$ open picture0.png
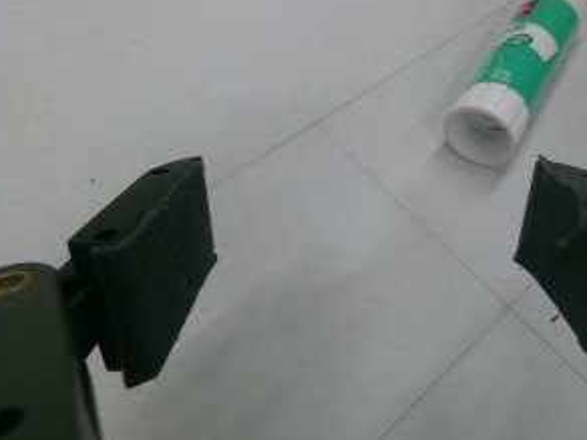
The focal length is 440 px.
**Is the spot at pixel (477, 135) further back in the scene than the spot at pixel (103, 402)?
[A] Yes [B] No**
A

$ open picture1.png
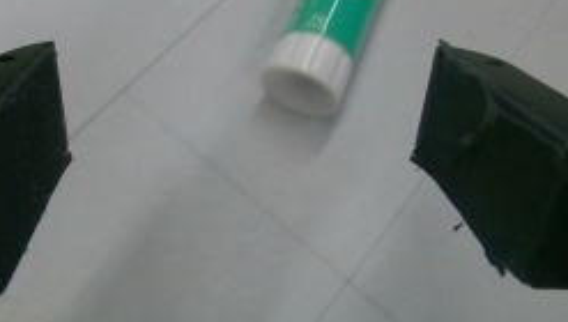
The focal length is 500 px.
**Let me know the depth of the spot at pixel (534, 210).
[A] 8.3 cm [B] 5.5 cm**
A

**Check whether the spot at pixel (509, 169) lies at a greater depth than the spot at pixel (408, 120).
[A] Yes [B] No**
B

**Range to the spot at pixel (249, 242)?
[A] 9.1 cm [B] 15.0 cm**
B

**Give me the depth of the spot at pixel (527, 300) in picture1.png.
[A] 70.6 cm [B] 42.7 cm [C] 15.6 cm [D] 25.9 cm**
C

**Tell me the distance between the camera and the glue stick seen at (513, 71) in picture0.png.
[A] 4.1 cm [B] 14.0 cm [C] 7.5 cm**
B

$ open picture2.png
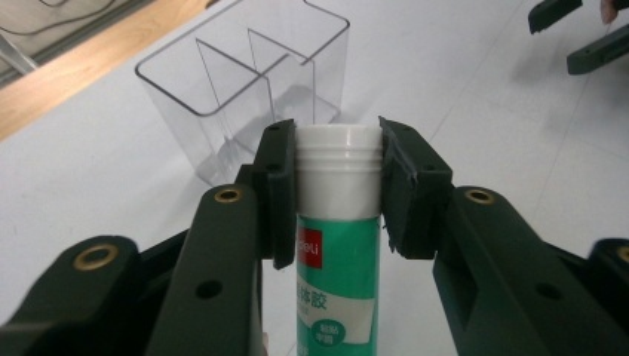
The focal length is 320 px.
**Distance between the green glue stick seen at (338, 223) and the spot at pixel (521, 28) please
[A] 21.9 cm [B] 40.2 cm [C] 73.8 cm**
B

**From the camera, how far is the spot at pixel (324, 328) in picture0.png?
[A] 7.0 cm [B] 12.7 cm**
B

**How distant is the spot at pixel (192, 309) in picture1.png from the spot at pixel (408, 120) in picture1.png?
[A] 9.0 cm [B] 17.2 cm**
A

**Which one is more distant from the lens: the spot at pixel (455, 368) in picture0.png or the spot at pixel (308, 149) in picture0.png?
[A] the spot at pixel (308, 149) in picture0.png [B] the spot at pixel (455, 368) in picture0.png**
A

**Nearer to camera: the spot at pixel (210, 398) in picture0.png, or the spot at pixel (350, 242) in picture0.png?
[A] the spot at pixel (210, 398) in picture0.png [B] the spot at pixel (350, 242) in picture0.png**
A

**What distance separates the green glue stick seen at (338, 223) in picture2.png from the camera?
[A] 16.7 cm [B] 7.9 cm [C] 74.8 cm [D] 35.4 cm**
B

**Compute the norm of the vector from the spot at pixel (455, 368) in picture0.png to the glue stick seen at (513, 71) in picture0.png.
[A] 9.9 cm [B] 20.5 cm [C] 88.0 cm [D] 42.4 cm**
A

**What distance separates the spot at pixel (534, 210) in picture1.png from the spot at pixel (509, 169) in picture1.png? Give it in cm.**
0.7 cm.

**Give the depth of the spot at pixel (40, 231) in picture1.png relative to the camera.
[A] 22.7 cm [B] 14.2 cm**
B

